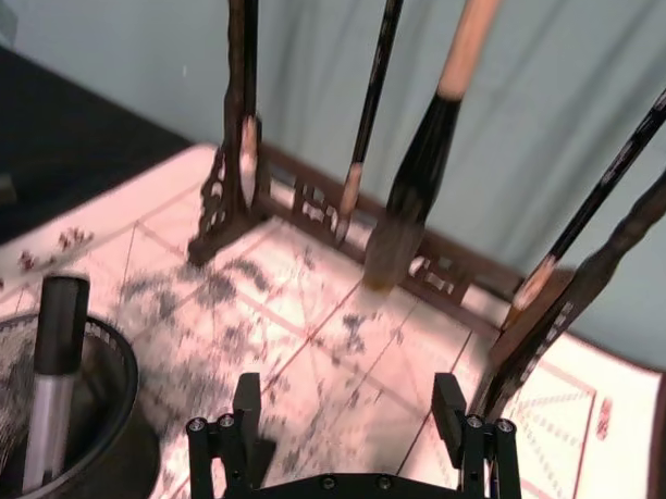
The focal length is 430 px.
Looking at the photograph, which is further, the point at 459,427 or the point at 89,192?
the point at 89,192

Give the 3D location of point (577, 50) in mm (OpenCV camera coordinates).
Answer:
(153, -125, 269)

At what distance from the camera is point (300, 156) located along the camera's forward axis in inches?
16.92

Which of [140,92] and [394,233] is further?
[140,92]

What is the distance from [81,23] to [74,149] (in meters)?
0.17

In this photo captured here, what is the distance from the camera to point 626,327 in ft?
1.13

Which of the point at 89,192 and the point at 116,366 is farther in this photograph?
the point at 89,192

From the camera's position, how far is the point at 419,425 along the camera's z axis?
0.937ft

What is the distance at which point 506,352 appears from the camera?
27.5cm

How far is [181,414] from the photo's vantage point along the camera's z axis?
0.27m

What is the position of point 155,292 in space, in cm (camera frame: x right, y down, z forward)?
(-13.9, 3.4, 33.2)

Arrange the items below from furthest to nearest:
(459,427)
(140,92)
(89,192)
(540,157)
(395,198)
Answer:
(140,92) > (89,192) > (540,157) > (395,198) > (459,427)

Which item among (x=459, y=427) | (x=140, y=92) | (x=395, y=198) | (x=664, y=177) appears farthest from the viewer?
(x=140, y=92)

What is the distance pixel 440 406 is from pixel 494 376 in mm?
162

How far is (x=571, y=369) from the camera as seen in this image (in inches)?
13.19

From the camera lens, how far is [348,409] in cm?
28.7

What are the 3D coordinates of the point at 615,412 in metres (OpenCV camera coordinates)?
(0.206, 0.119, 0.312)

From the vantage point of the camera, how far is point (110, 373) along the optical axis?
23.7 centimetres

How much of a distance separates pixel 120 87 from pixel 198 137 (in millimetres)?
126

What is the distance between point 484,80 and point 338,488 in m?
0.29

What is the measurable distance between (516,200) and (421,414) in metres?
0.18

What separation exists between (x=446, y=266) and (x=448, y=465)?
0.13 meters

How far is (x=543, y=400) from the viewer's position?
1.024 ft
